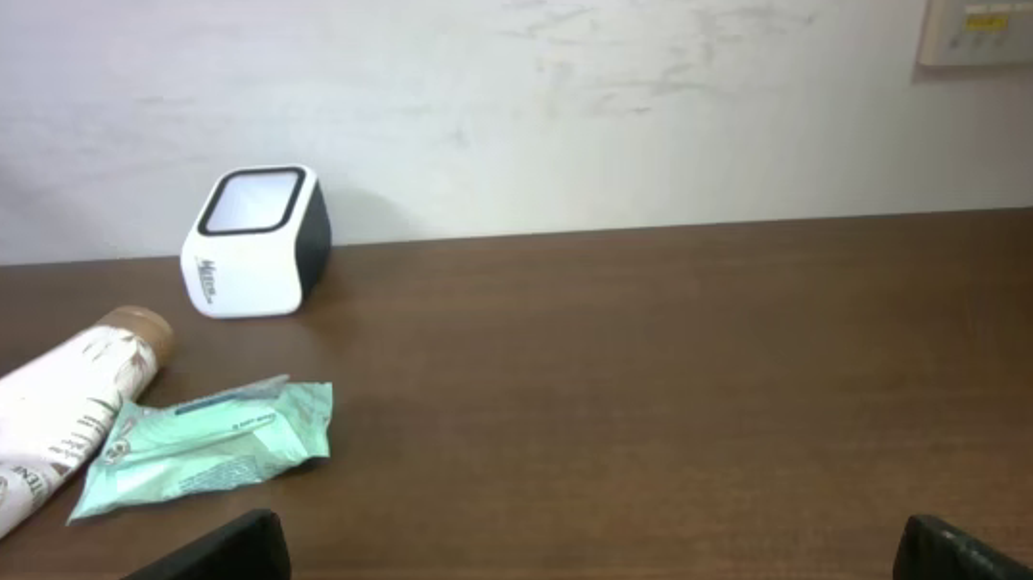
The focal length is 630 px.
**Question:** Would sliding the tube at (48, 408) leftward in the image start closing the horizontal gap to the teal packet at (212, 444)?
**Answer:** no

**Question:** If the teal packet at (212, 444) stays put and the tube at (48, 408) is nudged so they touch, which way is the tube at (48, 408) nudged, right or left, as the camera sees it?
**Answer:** right

